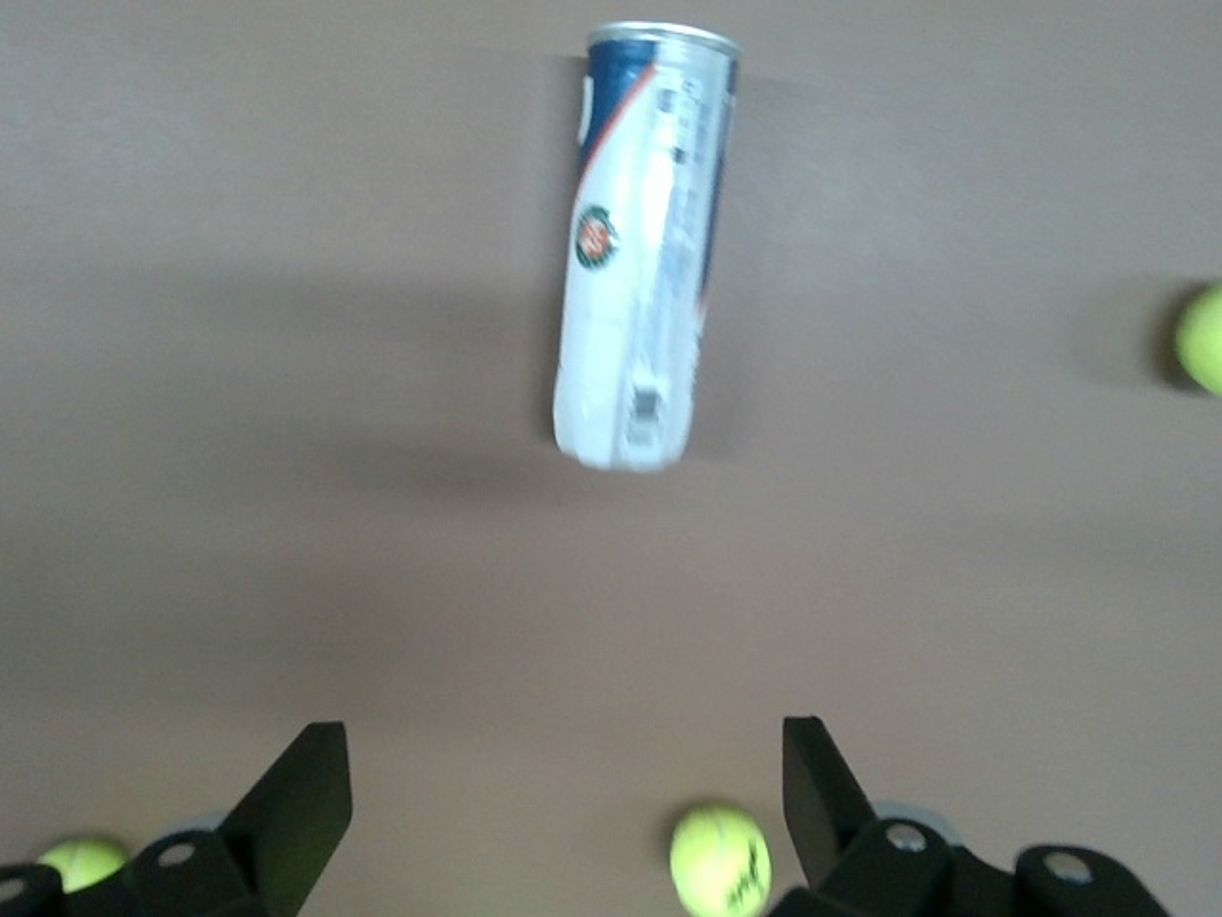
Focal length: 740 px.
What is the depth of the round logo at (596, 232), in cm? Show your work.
Real size ≈ 2.9 cm
Edge pixels: (596, 207), (596, 268)
Size in the image = 268 - 207 = 61 px
Distance from the camera = focal length * real size / size in the image = 740 * 2.9 / 61 = 35.2 cm
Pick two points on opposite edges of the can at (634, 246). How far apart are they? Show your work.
Real size ≈ 7.0 cm
Edge pixels: (569, 239), (709, 254)
Size in the image = sqrt((709 - 569)^2 + (254 - 239)^2) = 141 px
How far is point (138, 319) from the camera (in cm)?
43.8
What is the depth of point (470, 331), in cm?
43.5
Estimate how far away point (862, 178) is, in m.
0.404
